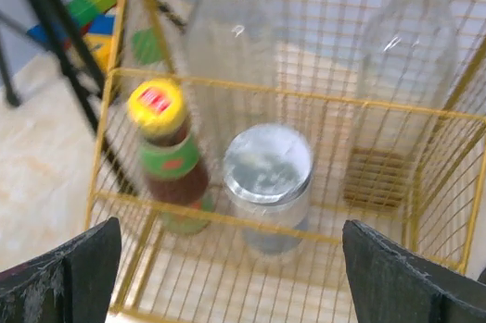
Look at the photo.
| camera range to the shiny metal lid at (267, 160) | 25 cm. |
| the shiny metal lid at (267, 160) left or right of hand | Right. |
